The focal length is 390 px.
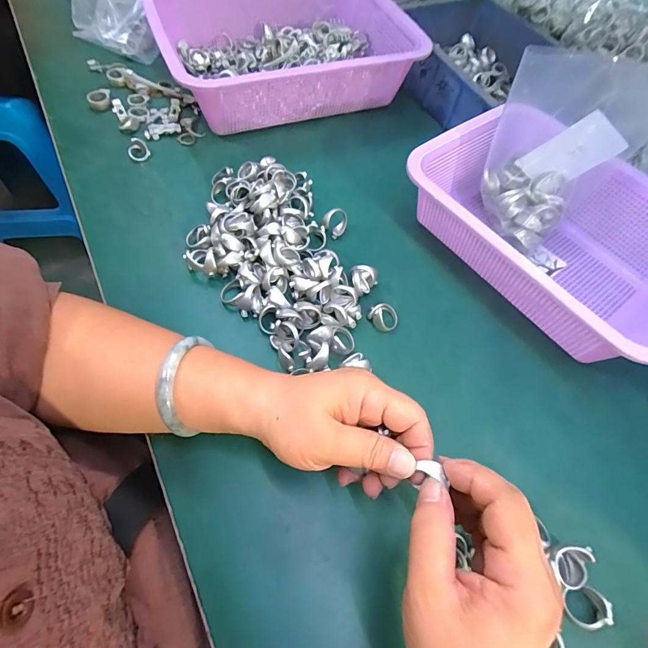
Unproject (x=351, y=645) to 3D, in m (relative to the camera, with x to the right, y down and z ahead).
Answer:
(0.017, 0.198, 0.243)

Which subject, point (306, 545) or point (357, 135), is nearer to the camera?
point (306, 545)

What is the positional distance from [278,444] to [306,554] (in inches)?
3.61

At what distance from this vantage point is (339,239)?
39.8 cm

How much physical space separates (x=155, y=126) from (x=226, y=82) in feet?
0.42

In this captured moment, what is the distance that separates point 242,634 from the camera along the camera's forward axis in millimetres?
239

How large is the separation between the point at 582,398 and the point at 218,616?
1.061 ft

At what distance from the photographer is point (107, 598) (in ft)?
0.60

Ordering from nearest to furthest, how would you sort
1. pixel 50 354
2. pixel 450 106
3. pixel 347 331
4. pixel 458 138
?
pixel 50 354 → pixel 347 331 → pixel 458 138 → pixel 450 106

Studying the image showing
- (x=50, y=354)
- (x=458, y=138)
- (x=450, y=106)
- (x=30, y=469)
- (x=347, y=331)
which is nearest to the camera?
(x=30, y=469)

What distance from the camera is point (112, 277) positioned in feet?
1.15

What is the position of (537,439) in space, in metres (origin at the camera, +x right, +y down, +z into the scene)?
(0.172, 0.093, 0.317)

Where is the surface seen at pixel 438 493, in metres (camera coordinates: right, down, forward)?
(0.061, 0.090, 0.210)

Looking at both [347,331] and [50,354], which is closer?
[50,354]

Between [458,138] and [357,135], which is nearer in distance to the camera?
[458,138]

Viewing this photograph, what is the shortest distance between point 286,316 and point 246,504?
0.14 meters

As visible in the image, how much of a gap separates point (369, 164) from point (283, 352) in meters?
0.27

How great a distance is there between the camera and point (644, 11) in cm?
46.6

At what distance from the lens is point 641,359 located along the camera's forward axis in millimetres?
279

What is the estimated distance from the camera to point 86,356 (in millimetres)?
250

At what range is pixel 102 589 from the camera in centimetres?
18.4

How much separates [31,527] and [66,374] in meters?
0.11

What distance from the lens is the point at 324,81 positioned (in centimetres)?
45.6
